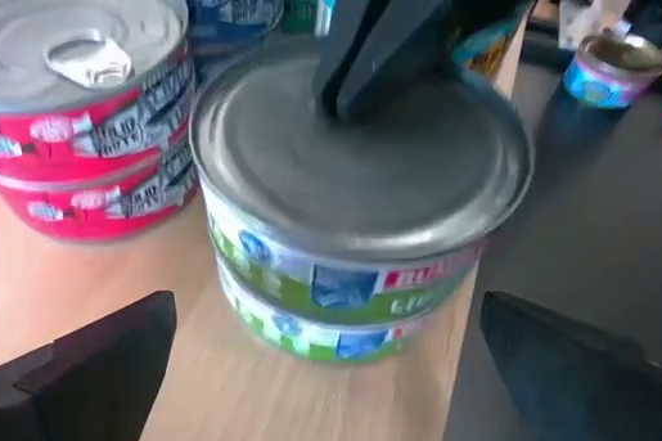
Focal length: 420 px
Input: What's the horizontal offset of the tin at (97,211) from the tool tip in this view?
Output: It's 8.5 cm to the left.
